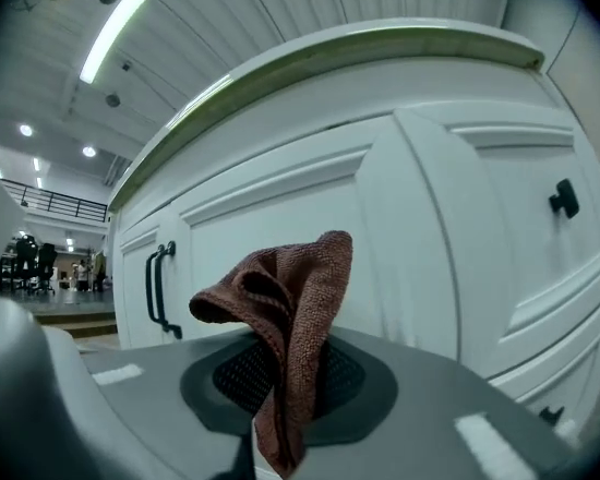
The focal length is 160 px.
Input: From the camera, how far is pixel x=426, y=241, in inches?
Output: 3.7 in.
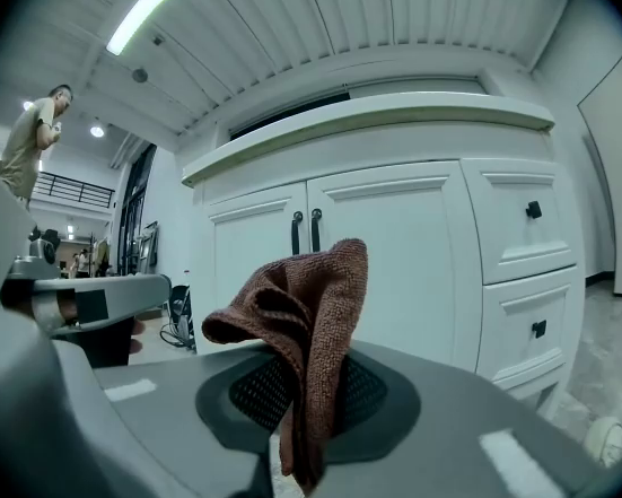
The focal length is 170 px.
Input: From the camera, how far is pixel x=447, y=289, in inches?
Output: 8.9 in.
